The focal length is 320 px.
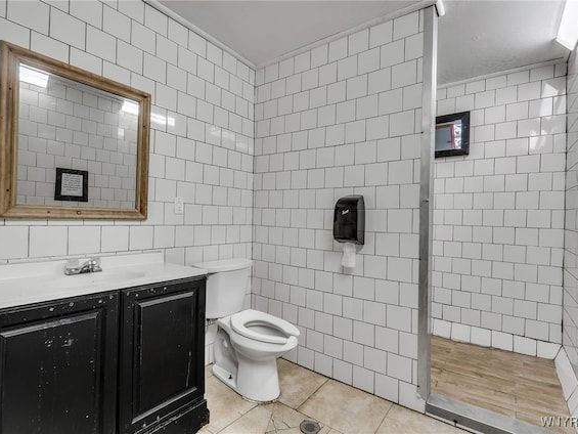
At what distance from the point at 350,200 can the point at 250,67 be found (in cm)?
150

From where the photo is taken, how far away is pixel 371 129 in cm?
219

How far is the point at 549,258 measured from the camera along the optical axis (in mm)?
2702

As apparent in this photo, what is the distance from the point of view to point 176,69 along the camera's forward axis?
2138 millimetres

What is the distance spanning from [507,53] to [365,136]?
145cm

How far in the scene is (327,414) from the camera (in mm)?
1897

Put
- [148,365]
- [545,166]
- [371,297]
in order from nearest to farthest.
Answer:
[148,365], [371,297], [545,166]

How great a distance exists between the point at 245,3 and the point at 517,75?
95.0 inches

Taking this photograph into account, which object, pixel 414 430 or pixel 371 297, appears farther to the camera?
pixel 371 297

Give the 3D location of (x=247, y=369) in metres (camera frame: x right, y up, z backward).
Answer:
(-0.27, -0.97, -2.03)

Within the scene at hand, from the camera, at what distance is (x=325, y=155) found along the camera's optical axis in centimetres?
239

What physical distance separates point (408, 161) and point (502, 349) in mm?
2032

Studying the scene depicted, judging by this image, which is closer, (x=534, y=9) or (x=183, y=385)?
(x=183, y=385)

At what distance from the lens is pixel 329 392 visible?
7.00ft

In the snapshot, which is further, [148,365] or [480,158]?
[480,158]

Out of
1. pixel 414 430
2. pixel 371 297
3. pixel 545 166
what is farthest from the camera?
pixel 545 166

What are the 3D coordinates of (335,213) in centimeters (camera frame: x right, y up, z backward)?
(31, 2, -222)

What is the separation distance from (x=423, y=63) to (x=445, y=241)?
180cm

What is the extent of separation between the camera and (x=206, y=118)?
7.69 ft

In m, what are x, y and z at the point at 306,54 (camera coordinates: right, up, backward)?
(0.13, 1.26, -2.49)

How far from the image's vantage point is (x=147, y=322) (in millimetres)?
1474

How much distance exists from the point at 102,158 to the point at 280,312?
5.58 feet

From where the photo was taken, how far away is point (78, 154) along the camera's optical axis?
1.64 m
